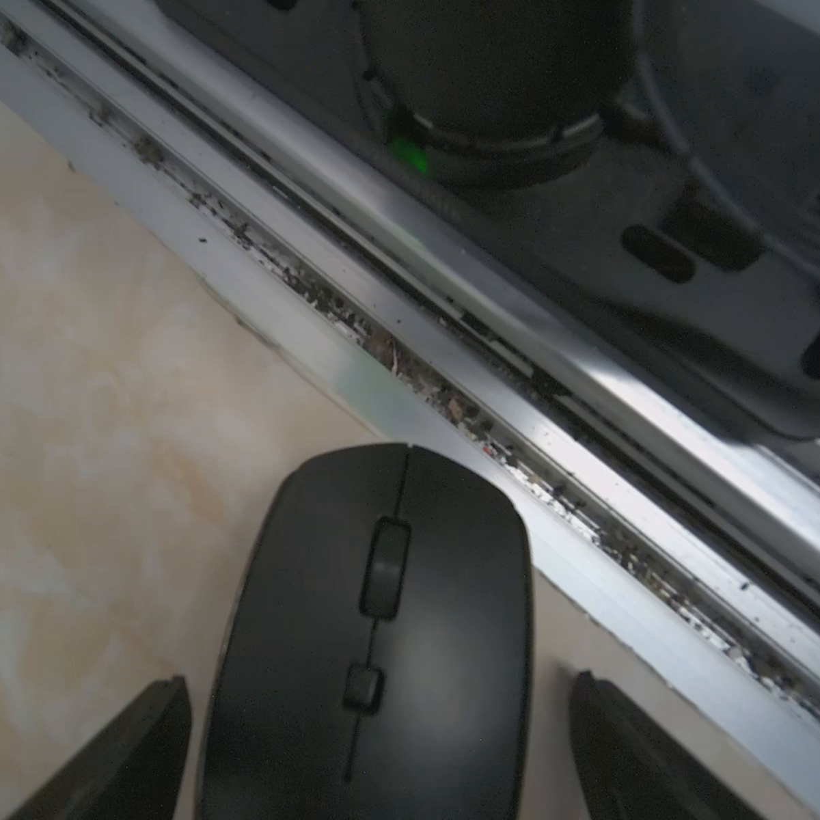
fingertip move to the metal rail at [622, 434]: right by 59 mm, then up by 40 mm, then forward by 30 mm
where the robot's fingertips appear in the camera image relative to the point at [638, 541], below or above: below
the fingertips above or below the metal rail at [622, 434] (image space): below
